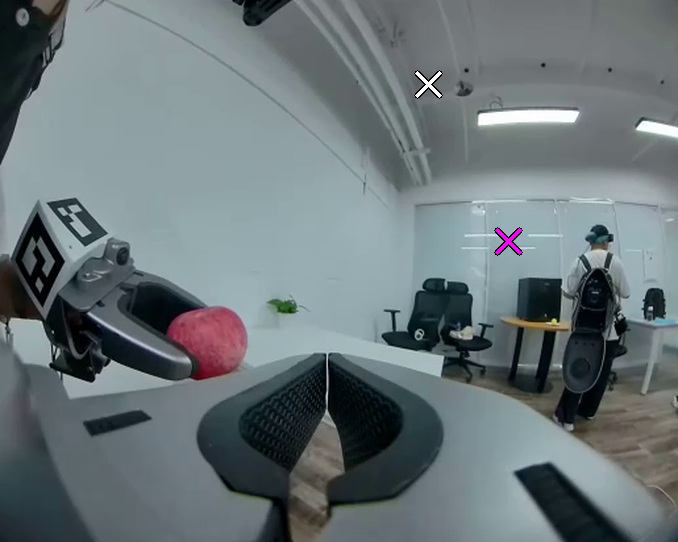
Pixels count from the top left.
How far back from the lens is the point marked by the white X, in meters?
The depth is 1.89 m.
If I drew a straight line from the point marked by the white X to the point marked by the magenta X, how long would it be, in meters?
Best guess: 2.45 m.
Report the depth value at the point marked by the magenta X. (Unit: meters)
Its depth is about 2.30 m.
